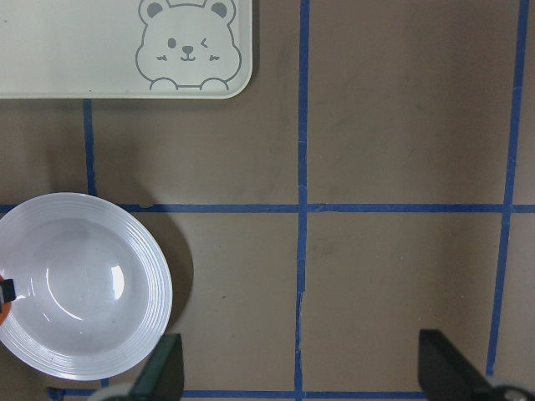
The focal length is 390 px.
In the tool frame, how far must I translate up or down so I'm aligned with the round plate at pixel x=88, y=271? Move the gripper 54mm down.
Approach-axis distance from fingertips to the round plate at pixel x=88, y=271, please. 298mm ahead.
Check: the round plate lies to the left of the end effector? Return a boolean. True
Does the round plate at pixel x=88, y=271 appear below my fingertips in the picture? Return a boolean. False.
